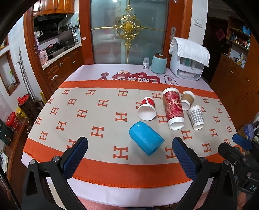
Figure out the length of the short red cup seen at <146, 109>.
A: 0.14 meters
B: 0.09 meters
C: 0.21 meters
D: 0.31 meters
B
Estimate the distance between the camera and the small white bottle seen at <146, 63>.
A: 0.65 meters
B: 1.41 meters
A
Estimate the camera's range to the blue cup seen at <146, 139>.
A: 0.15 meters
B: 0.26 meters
B
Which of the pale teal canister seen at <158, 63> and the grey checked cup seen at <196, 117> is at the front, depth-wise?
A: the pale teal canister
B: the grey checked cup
B
